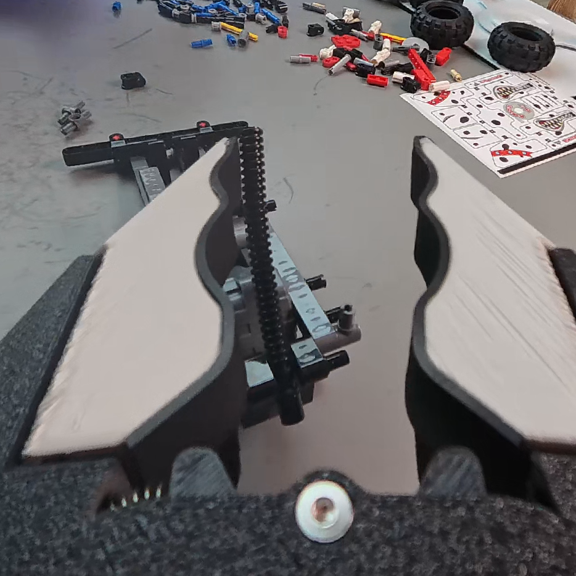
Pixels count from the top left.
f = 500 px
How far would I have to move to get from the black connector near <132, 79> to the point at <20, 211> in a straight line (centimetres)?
Roughly 12.5 cm in a straight line.
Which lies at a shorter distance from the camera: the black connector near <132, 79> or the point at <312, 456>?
It's the point at <312, 456>.
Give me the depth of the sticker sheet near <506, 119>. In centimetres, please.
34.2 cm or so.
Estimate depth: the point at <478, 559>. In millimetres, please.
Around 53 mm.
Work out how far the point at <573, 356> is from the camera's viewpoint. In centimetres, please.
It's 7.3 cm away.
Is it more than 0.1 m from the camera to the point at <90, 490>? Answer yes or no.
No
